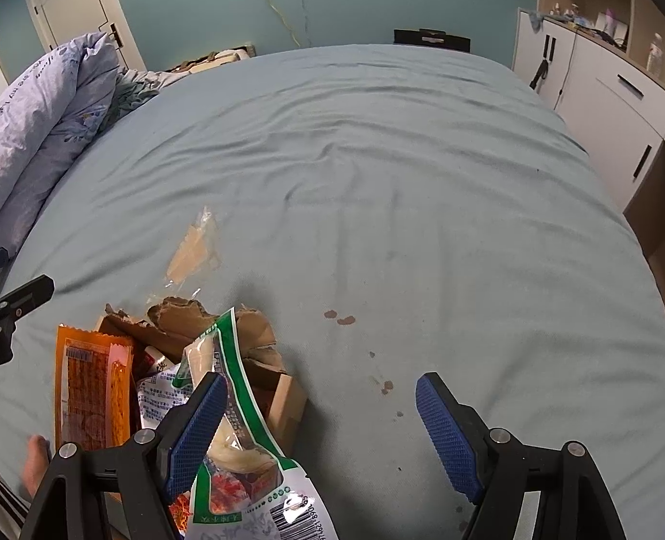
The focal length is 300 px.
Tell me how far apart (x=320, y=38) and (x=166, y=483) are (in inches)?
72.58

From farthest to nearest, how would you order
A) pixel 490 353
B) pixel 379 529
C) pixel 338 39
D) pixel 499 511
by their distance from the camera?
1. pixel 338 39
2. pixel 490 353
3. pixel 379 529
4. pixel 499 511

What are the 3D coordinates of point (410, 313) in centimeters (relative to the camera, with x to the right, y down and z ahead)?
(6.1, 3.3, 22.4)

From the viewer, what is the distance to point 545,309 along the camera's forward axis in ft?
0.70

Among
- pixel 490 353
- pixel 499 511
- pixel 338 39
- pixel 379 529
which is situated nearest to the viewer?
pixel 499 511

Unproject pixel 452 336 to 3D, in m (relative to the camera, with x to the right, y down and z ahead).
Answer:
(0.091, 0.049, 0.210)

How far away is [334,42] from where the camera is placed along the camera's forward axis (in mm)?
1317

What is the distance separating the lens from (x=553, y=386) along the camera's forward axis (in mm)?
177

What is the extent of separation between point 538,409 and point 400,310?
0.460 ft

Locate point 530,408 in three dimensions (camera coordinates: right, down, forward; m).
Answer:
(0.152, 0.100, 0.171)

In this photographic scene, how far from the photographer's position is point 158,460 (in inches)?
2.19

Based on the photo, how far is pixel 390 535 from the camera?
5.25 inches

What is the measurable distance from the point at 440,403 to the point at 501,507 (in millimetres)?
45

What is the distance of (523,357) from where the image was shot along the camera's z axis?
193mm

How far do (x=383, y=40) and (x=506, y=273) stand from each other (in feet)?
5.40

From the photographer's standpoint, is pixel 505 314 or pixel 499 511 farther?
pixel 505 314

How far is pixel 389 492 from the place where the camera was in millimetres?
153

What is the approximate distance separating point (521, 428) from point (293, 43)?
1863 millimetres

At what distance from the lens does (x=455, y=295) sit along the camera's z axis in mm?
229

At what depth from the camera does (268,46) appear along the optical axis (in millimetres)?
1353

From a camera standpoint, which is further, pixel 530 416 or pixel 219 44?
pixel 219 44

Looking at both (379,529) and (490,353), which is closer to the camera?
(379,529)
